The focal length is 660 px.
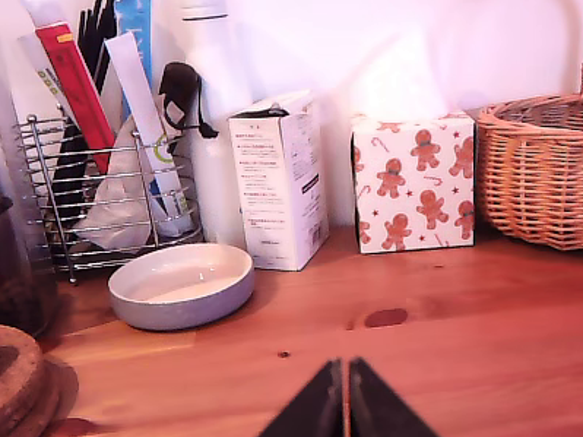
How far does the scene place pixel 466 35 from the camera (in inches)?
26.28

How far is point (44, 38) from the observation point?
2.133 ft

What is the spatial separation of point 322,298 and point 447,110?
24.3 cm

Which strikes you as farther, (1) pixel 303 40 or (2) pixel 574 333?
(1) pixel 303 40

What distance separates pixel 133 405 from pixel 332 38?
406mm

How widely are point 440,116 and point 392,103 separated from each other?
0.051 meters

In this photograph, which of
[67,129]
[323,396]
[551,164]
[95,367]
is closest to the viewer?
[323,396]

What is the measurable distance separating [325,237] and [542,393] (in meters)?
0.338

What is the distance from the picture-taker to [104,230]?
28.52 inches

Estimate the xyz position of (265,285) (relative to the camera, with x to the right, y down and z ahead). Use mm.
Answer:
(-25, 65, 641)

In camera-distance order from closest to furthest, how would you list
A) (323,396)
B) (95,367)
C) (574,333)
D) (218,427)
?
(323,396)
(218,427)
(574,333)
(95,367)

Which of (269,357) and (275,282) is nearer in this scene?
(269,357)

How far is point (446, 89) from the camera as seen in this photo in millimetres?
688

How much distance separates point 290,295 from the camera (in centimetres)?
61.1

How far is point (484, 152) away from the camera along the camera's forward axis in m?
0.642

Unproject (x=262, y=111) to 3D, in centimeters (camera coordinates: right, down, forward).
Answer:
(-2.8, -10.2, 63.7)

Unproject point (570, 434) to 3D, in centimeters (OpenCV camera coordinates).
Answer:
(16.4, 12.7, 38.1)

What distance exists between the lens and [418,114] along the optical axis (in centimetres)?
67.8

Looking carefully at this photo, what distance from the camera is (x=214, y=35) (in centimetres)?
64.6

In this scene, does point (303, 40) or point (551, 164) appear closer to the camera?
point (551, 164)

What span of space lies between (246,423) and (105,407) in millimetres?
110

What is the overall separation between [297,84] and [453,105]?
0.166 meters

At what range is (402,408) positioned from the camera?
10.5cm
